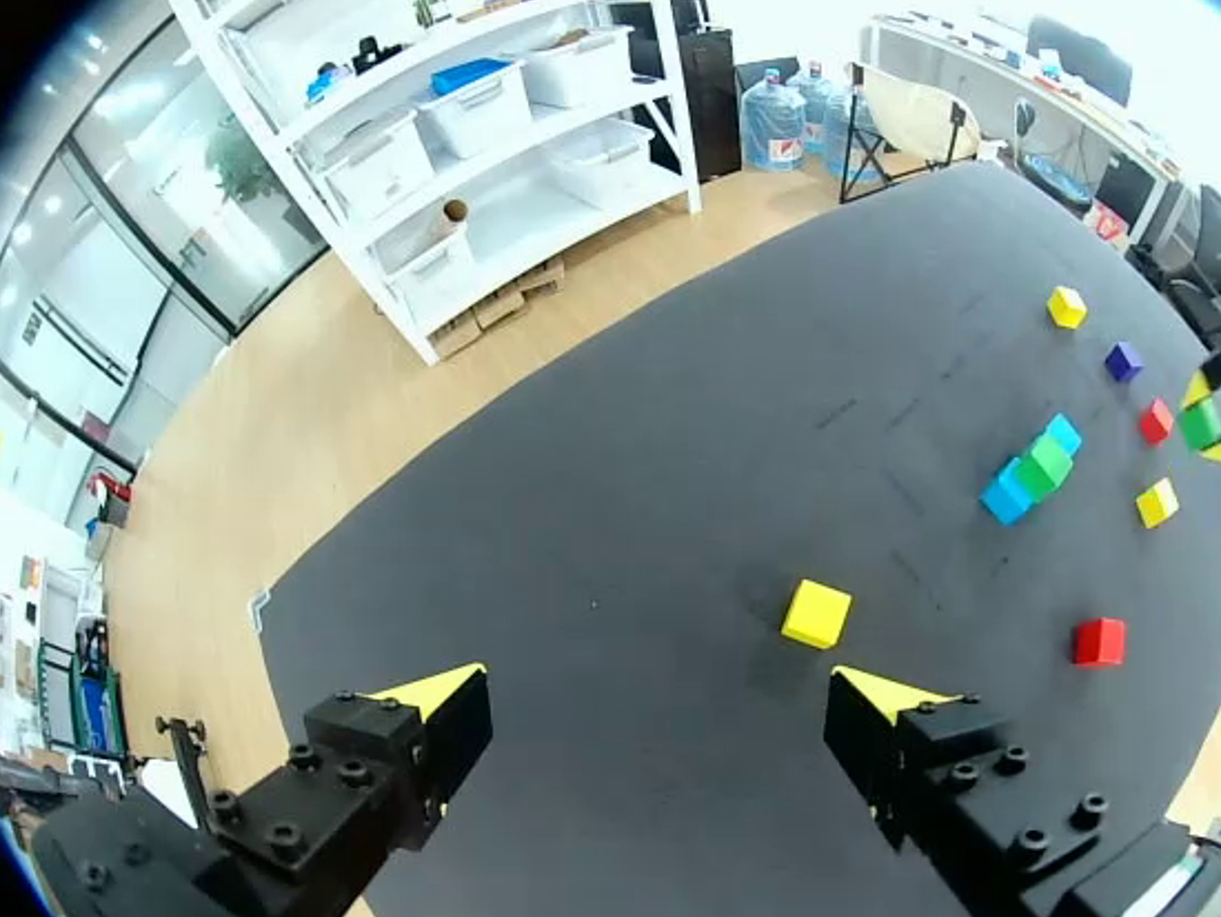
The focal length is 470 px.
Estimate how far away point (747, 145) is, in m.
1.540
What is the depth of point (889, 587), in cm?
26.9
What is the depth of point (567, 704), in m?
0.272
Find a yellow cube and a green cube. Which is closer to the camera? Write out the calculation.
Yellow cube: pixel (815, 620), depth ~ 24.3 cm
Green cube: pixel (1046, 465), depth ~ 22.1 cm
Compare the depths: 22.1 < 24.3
Answer: green cube
